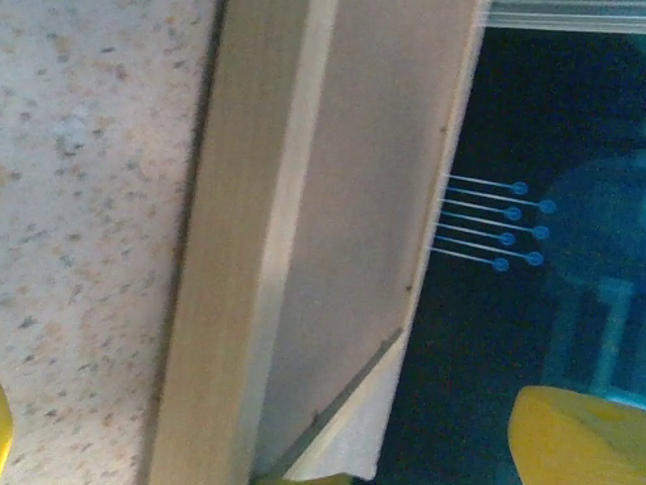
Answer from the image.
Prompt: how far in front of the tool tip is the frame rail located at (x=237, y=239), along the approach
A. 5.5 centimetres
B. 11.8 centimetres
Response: A

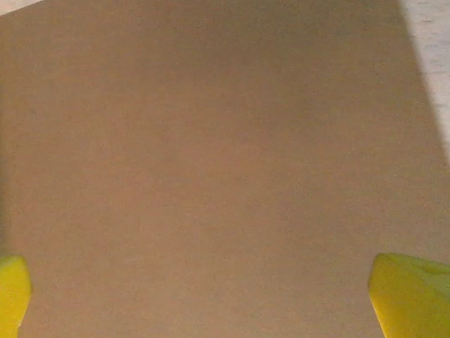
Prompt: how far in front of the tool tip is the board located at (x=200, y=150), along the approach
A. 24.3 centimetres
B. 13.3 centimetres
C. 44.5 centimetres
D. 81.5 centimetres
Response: B

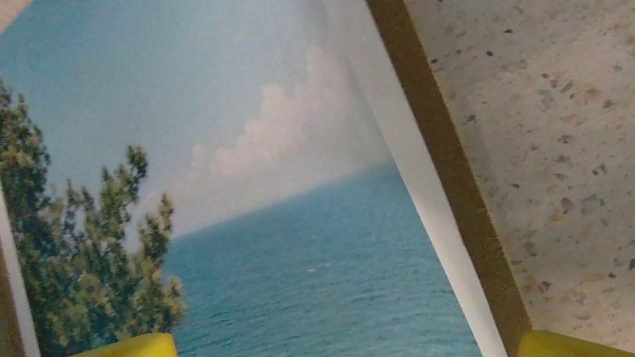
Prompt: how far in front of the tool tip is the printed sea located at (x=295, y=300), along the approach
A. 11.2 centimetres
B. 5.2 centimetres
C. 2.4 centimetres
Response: B

